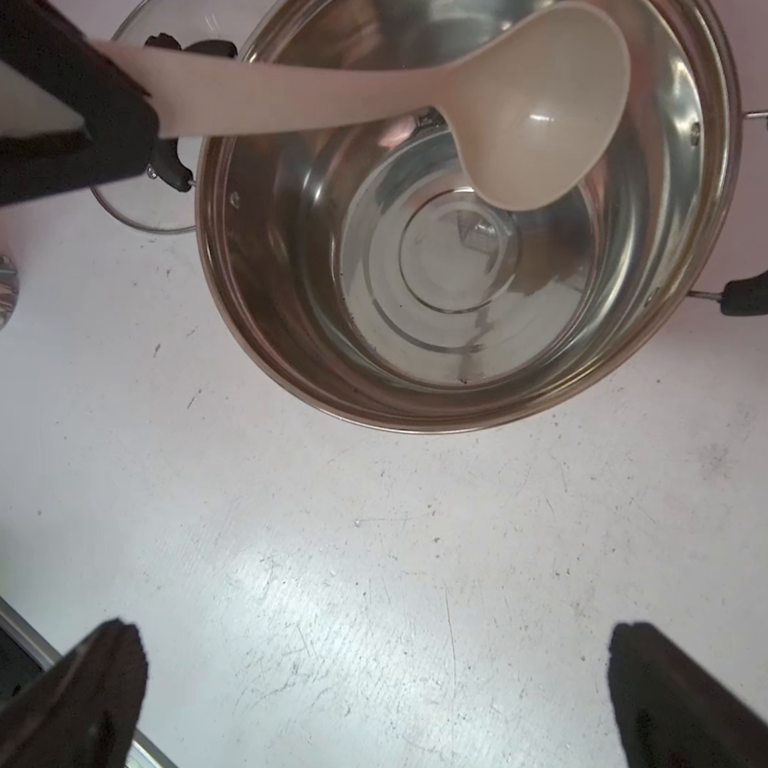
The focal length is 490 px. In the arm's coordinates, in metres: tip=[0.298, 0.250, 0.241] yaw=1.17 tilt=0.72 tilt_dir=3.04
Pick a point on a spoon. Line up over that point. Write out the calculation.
Spoon: at (531, 96)
Where the gripper would land: (479, 539)
Gap right in the image: about 0.042 m
Gap up in the image: about 0.213 m
Image right, in the arm's axes = (cos(yaw), sin(yaw)) = (cos(1.17), sin(1.17)) = (0.390, 0.921)
Image up, in the arm's axes = (-sin(yaw), cos(yaw)) = (-0.921, 0.390)
Move = gap right * image right + gap up * image up = 0.042 * (0.390, 0.921) + 0.213 * (-0.921, 0.390) = (-0.180, 0.122) m
Goal = tip + move = (0.298, 0.250) + (-0.180, 0.122) = (0.118, 0.372) m
Distance to move = sqrt((-0.180)^2 + 0.122^2) = 0.217 m
Already lined up (within 0.02 m)? 0.217 >= 0.02, so no
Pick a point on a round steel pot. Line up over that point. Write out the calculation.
Round steel pot: at (434, 313)
Where the gripper would land: (479, 539)
Gap right in the image: about -0.027 m
Gap up in the image: about 0.145 m
Image right, in the arm's axes = (cos(yaw), sin(yaw)) = (cos(1.17), sin(1.17)) = (0.390, 0.921)
Image up, in the arm's axes = (-sin(yaw), cos(yaw)) = (-0.921, 0.390)
Move = gap right * image right + gap up * image up = -0.027 * (0.390, 0.921) + 0.145 * (-0.921, 0.390) = (-0.144, 0.032) m
Goal = tip + move = (0.298, 0.250) + (-0.144, 0.032) = (0.154, 0.282) m
Distance to move = sqrt((-0.144)^2 + 0.032^2) = 0.148 m
Already lined up (within 0.02 m)? 0.148 >= 0.02, so no
